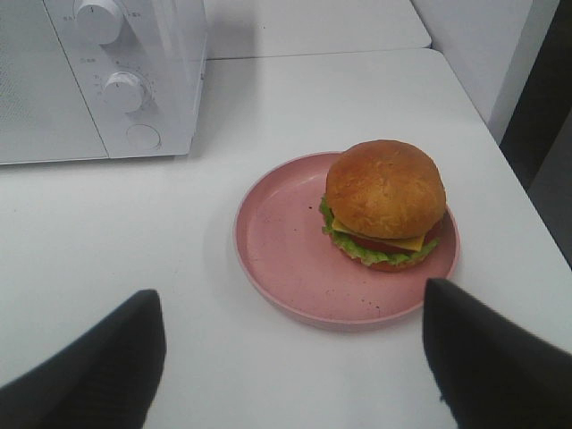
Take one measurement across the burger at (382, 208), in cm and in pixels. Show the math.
True size ~ 10.6 cm
Edge pixels: (370, 267), (396, 141)
Size in pixels = sqrt((396 - 370)**2 + (267 - 141)**2) = 129 px
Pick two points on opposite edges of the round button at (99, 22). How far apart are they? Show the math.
True size ~ 3.7 cm
Edge pixels: (76, 22), (122, 22)
Size in pixels = 122 - 76 = 46 px
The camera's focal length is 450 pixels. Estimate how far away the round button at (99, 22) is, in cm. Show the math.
Depth = focal length * true size / size in pixels = 450 * 3.7 / 46 = 36.2 cm
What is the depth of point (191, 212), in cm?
44.8
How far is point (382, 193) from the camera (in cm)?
32.8
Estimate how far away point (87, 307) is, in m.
0.37
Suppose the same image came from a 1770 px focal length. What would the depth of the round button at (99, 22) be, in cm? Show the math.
Depth = focal length * true size / size in pixels = 1770 * 3.7 / 46 = 142.4 cm
